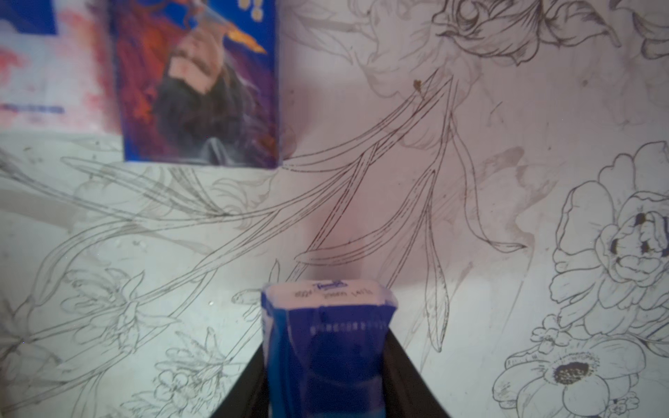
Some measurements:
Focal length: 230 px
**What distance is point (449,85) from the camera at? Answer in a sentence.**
From the viewpoint of this photo, point (449,85) is 0.109 meters away.

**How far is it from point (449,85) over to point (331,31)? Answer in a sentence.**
A straight line from point (449,85) to point (331,31) would be 0.058 meters long.

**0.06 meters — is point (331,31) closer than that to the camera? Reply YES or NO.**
NO

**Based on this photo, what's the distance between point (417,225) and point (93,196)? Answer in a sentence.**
The actual distance between point (417,225) and point (93,196) is close to 0.151 meters.

